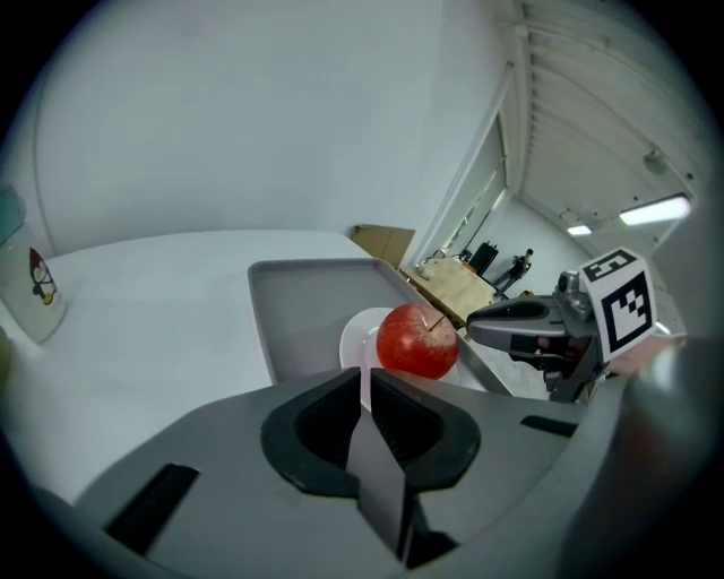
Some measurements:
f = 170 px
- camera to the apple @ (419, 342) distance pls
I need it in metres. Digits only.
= 0.127
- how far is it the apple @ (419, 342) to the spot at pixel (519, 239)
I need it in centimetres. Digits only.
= 507.1
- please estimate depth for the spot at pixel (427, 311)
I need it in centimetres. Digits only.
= 15.2
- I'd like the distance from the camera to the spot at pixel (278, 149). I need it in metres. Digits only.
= 0.359
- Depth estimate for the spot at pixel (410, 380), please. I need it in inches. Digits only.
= 3.3
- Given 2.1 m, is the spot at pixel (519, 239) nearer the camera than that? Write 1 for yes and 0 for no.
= 0
